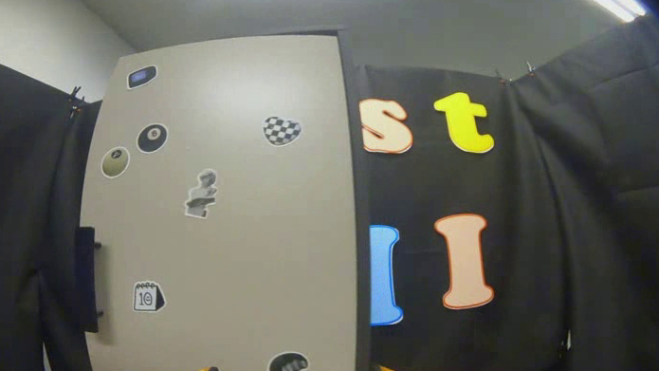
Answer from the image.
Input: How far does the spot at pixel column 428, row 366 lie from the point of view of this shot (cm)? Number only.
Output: 65.7
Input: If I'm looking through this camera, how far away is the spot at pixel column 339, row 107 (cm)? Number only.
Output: 38.3
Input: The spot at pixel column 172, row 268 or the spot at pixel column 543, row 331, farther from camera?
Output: spot at pixel column 543, row 331
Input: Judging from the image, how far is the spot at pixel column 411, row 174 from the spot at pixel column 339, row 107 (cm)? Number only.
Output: 57.1
